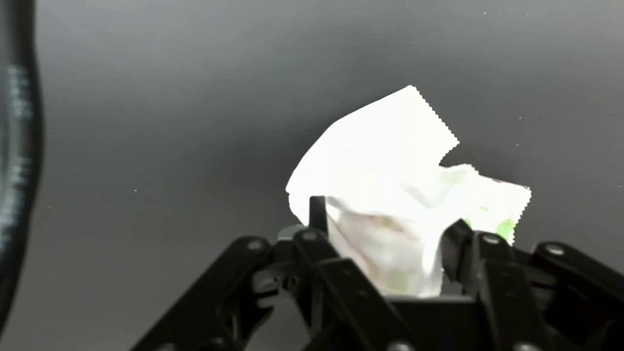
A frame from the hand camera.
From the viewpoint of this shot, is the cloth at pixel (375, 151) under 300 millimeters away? Yes.
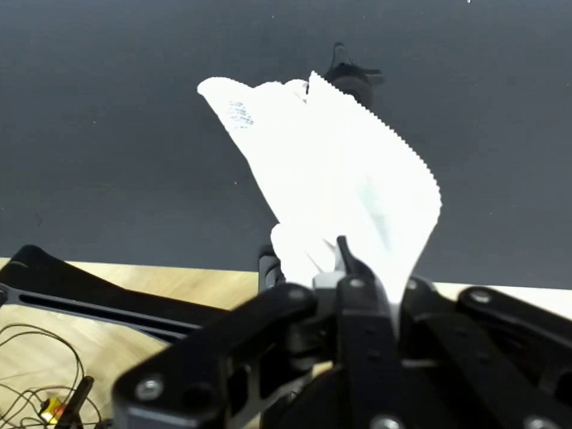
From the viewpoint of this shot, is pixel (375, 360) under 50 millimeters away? No.
